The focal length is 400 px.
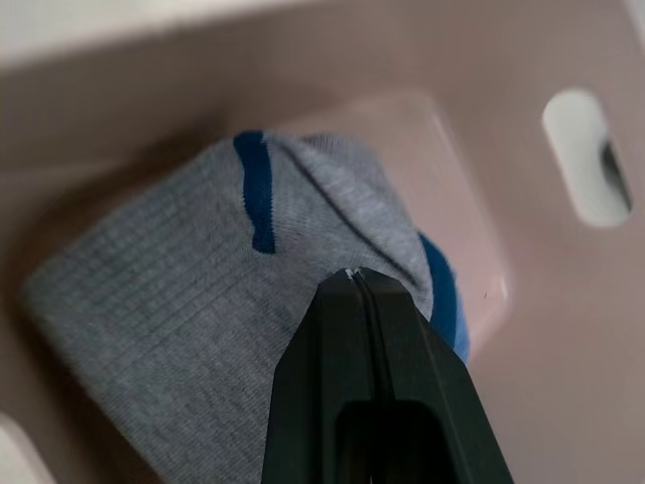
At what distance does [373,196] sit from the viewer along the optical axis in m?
0.111

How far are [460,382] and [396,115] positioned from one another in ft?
0.556

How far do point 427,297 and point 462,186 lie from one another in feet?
0.426

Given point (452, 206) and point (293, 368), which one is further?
point (452, 206)

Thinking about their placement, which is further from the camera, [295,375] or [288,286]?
[288,286]

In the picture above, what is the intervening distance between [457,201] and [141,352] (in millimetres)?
178

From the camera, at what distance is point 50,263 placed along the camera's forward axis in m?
0.098

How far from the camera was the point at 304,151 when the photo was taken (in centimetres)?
11.0

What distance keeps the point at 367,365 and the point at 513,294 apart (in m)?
0.193

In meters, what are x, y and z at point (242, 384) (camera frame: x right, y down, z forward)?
(-0.019, 0.035, 0.099)

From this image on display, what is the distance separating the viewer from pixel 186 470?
0.095 metres

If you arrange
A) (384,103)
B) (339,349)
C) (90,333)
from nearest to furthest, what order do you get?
(339,349) → (90,333) → (384,103)

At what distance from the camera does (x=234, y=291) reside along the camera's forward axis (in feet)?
0.341

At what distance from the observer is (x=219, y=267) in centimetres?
10.4

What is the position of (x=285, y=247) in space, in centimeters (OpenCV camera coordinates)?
(-0.9, 0.1, 10.4)

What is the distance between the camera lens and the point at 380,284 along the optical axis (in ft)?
0.267

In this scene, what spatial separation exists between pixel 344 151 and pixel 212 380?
0.242 feet

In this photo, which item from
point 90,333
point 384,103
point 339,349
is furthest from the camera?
point 384,103

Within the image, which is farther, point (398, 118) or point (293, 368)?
point (398, 118)

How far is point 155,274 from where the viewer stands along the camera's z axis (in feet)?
0.333

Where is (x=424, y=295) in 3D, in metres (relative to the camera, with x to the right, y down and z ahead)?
(0.029, 0.015, 0.109)

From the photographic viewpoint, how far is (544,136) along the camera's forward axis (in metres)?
0.199
